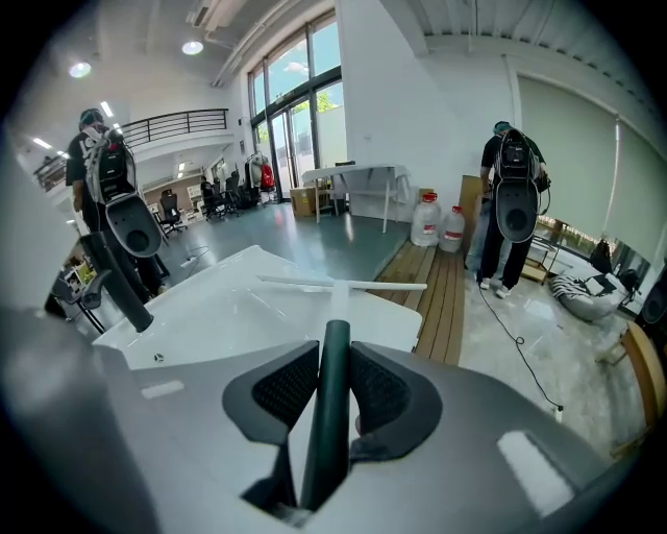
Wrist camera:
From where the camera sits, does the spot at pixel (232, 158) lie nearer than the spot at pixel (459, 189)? No
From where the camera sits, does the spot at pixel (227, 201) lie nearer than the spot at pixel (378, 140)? No
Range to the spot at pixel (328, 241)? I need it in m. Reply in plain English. About 1.64 meters.
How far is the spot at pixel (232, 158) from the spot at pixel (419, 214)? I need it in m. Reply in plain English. Somewhere around 6.17 meters.
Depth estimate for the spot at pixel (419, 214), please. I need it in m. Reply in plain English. 1.46 meters.
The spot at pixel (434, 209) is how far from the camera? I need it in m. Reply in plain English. That's 1.41 meters.
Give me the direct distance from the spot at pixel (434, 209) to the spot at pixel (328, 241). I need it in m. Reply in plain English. Around 1.16 meters, point to point.
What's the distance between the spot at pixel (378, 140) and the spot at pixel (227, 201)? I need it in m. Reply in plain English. ~3.51 meters
